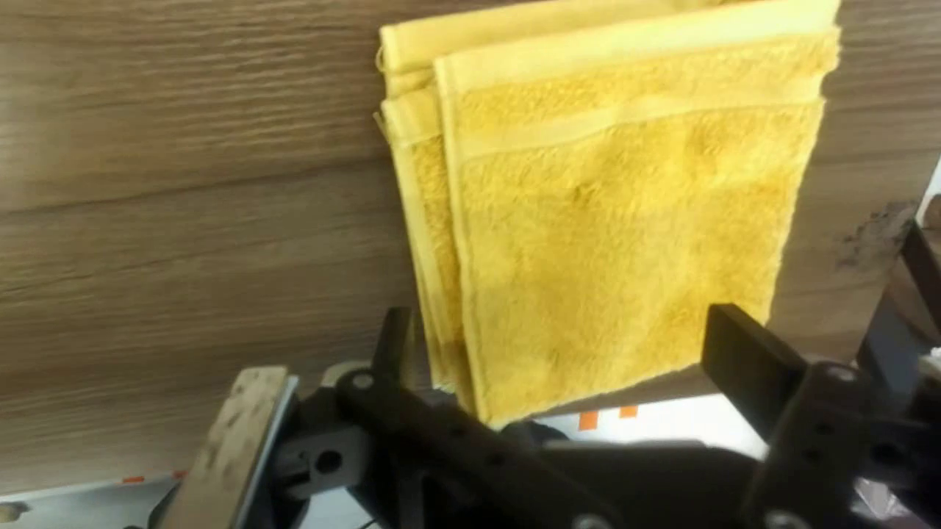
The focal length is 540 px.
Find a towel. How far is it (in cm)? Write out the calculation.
Pixel: (603, 137)
Edges: (408, 230), (804, 169)
Size in pixels = √((804 - 408)² + (230 - 169)²) = 401 px
True size ≈ 16.9 cm
Depth = focal length × true size / size in pixels = 540 × 16.9 / 401 = 22.8 cm
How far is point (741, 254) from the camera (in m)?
0.246
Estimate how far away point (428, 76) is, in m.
0.195
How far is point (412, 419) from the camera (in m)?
0.094
